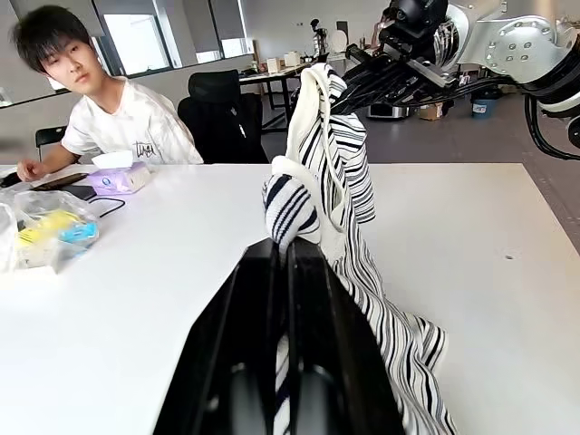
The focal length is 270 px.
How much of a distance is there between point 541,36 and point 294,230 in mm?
334

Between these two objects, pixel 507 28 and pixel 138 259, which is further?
pixel 138 259

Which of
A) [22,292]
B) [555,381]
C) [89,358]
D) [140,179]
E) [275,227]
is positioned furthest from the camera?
[140,179]

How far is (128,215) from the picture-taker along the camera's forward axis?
662mm

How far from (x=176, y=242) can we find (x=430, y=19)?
496mm

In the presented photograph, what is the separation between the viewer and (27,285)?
472 millimetres

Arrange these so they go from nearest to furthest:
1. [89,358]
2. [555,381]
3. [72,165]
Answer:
1. [555,381]
2. [89,358]
3. [72,165]

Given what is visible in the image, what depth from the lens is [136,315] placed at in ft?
1.249

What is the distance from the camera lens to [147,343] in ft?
1.114

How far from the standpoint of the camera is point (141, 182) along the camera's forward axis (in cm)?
79.7

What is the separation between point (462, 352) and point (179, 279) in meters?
0.387

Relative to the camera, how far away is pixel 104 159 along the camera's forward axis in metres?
0.767

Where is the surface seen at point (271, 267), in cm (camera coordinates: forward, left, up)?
(7.2, 0.5, -0.9)

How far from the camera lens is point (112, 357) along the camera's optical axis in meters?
0.328

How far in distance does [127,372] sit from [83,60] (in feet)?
3.235

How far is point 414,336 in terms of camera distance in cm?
27.2

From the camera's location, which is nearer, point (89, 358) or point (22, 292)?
point (89, 358)

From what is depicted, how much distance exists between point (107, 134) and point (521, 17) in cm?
114.6

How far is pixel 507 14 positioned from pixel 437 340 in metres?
0.323

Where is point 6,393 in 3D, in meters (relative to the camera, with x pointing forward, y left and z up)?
(0.301, 0.325, -0.183)

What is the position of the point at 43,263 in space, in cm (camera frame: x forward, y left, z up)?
(47.3, 42.9, -5.2)

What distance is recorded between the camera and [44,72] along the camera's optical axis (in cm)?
82.8

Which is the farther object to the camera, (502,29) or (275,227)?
(502,29)
